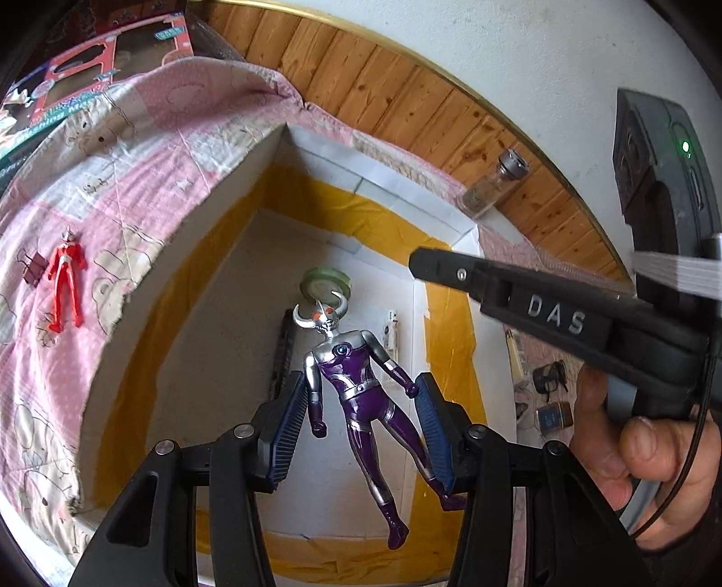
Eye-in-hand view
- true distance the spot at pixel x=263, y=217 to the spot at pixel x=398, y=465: 29.4 cm.
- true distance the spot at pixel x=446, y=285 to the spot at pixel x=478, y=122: 56.1 cm.
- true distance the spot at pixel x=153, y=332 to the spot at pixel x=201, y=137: 35.9 cm.
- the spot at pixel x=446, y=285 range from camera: 13.5 cm.
